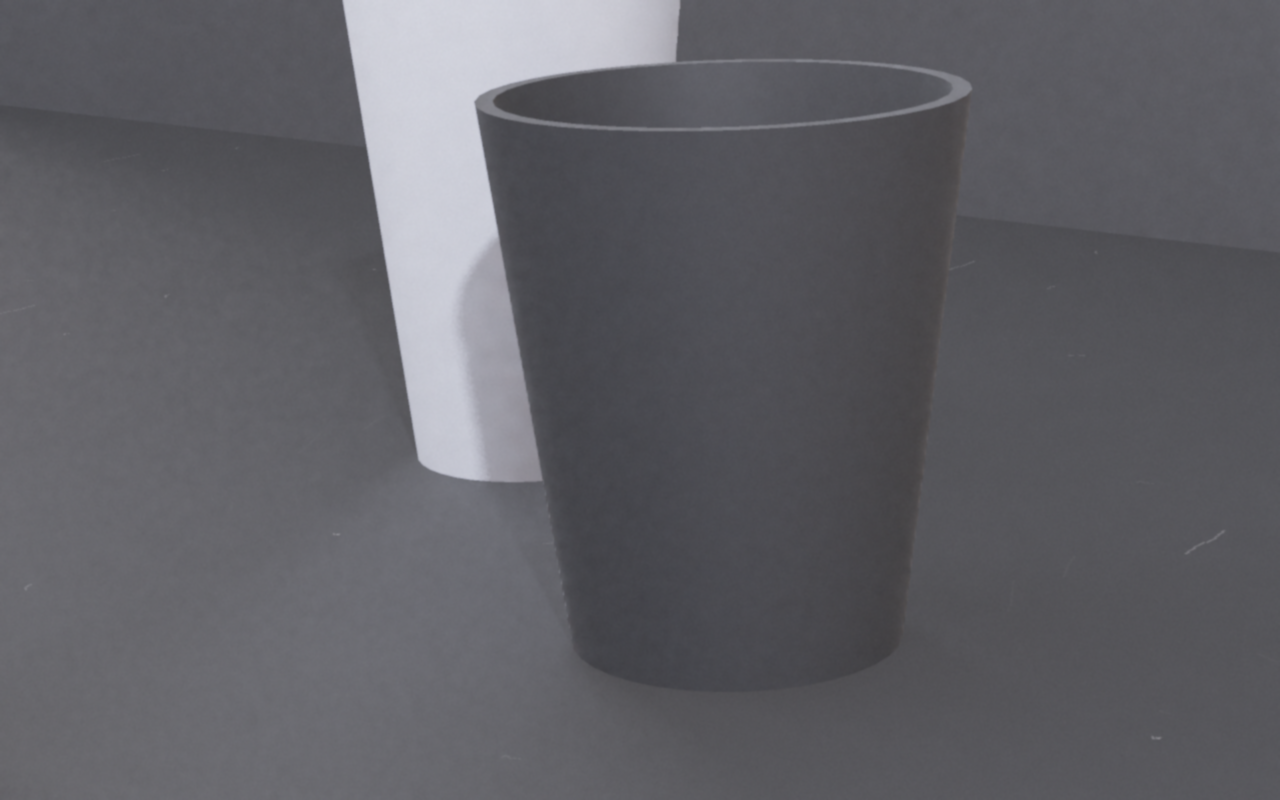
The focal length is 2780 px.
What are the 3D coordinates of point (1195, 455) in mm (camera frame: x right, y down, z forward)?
(115, 12, 578)

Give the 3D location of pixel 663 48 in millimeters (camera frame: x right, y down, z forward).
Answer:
(5, -71, 565)

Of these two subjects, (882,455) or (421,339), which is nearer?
(882,455)

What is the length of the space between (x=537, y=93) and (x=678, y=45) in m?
0.435

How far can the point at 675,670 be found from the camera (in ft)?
1.483

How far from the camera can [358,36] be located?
22.16 inches

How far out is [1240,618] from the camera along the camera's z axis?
1.568ft

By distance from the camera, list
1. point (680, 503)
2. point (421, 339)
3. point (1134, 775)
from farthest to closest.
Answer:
point (421, 339) → point (680, 503) → point (1134, 775)

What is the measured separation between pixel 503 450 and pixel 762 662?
13.7 cm

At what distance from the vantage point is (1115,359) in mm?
661

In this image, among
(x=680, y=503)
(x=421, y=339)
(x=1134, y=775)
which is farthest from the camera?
(x=421, y=339)

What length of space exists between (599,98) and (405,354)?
115mm

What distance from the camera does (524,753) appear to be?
16.86 inches

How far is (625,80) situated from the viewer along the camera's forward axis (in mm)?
489

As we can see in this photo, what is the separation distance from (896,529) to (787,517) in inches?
0.95

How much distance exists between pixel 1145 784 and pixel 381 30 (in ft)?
0.763

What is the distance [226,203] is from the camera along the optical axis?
2.985 feet

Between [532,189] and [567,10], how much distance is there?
117 millimetres

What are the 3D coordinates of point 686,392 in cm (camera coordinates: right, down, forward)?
(0.7, -0.1, 43.3)

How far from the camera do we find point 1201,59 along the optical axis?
0.780 m

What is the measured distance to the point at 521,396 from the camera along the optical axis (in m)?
0.569

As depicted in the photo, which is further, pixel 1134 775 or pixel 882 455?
pixel 882 455
